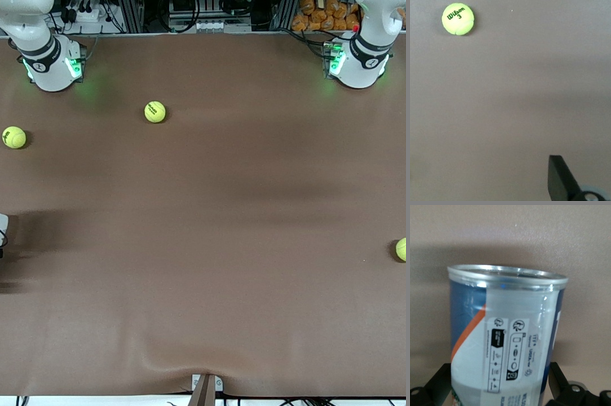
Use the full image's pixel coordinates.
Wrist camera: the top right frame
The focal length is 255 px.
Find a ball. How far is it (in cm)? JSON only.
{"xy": [458, 20], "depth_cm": 52.7}
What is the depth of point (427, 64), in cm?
60.3
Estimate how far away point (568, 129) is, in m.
0.634
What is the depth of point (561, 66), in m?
0.607
